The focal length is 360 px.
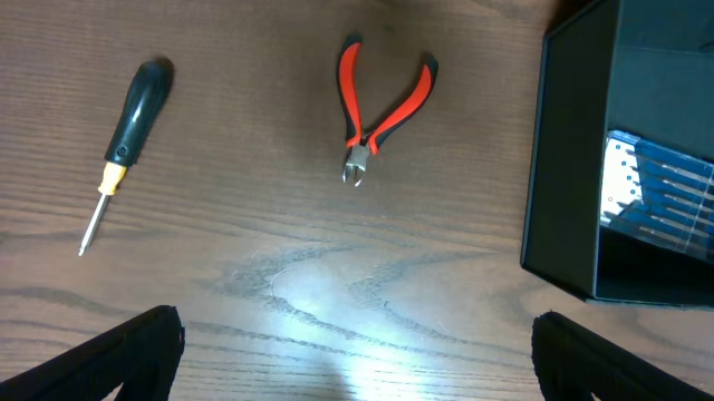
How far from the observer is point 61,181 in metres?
0.267

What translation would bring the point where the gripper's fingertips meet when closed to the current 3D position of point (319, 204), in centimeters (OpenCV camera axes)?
(-3.0, -3.1, 18.0)

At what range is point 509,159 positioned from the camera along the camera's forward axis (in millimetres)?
280

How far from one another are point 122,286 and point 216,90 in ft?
0.542

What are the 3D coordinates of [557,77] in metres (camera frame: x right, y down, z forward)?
(0.141, -0.088, 0.257)

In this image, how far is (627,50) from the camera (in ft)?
0.910

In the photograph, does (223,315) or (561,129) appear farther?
(223,315)

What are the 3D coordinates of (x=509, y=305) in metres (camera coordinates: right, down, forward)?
(0.118, 0.083, 0.286)

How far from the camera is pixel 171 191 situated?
270mm

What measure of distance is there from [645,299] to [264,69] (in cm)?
29.5

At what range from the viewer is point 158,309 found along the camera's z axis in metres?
0.089

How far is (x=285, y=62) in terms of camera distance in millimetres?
269

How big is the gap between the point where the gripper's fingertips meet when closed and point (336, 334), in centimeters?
20.0

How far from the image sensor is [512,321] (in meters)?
0.287

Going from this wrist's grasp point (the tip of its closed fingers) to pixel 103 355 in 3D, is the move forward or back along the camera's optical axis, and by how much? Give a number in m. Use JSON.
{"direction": "back", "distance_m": 0.028}

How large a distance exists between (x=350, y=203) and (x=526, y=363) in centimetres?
19.2

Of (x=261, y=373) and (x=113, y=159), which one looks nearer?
(x=113, y=159)

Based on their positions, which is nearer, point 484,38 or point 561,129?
point 561,129

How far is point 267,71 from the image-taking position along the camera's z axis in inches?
10.58

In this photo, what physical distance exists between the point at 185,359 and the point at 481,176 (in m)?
0.269

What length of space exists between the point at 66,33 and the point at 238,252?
202 millimetres

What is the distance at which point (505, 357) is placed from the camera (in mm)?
288

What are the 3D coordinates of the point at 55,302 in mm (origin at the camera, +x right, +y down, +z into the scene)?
(-231, 77, 271)

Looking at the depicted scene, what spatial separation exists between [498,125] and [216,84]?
214 mm

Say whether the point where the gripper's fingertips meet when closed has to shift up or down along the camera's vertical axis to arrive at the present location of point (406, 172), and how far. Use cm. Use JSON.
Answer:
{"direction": "up", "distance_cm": 5.6}
